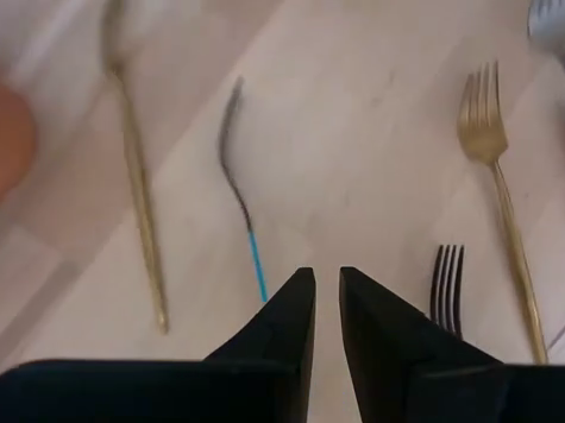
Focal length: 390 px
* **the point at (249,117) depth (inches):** 8
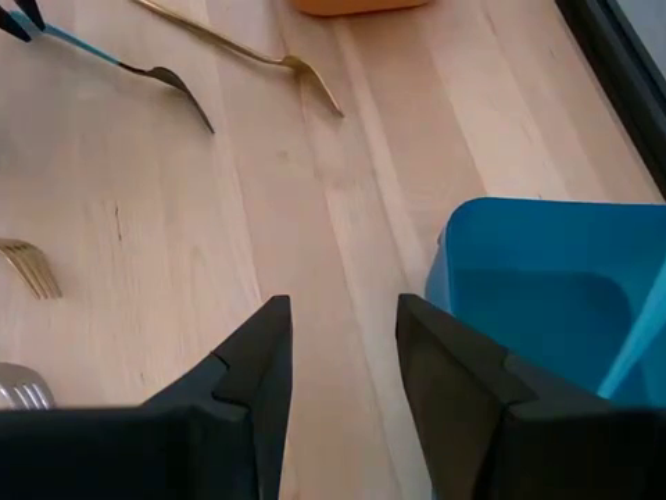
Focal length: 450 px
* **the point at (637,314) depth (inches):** 10
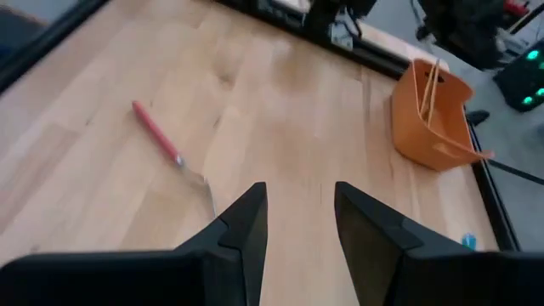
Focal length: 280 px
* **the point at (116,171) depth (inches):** 12
